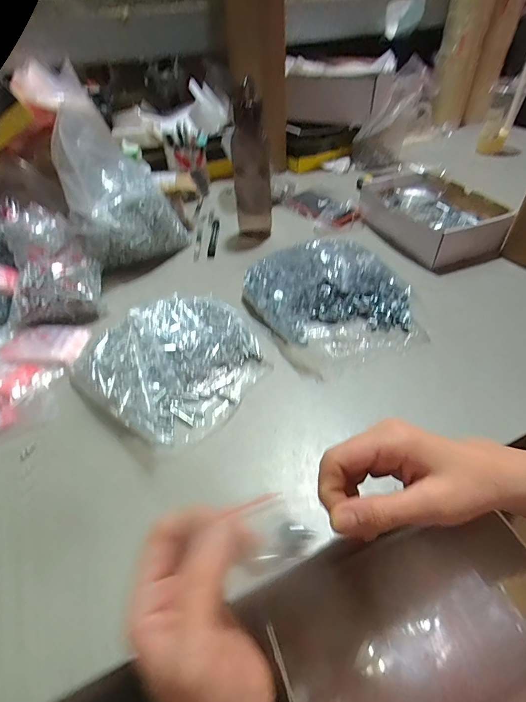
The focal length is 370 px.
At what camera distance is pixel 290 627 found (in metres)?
0.415

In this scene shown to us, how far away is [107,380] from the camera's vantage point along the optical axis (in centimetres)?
42.5

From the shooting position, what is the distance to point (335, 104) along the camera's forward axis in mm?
886

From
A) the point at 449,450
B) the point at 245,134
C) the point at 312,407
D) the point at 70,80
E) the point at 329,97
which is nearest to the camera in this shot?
the point at 449,450

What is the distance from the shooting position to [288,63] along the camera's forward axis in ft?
2.867

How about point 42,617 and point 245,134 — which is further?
point 245,134

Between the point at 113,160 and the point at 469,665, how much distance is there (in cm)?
81.2

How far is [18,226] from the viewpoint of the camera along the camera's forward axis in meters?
0.587

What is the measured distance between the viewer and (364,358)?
47.9 centimetres

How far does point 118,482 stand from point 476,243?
0.632 metres

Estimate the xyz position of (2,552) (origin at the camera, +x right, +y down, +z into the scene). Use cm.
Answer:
(-24.3, 18.8, 34.6)

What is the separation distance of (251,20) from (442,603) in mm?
1039

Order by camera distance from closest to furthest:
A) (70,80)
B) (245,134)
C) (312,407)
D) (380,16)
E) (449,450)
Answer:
(449,450)
(312,407)
(245,134)
(70,80)
(380,16)

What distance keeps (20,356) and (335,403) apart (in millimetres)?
412

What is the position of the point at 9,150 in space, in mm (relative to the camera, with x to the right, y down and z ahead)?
(-420, -331, 612)

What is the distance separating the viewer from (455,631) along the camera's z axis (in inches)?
15.85

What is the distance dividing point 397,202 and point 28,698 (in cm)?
85.1

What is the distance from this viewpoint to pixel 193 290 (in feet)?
2.076

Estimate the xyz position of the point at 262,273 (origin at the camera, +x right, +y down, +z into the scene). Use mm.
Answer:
(-1, -117, 555)

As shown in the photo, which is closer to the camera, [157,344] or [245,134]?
[157,344]

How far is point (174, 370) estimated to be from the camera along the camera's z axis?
1.499ft

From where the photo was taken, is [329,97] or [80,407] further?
[329,97]

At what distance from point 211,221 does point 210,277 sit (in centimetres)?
18.6
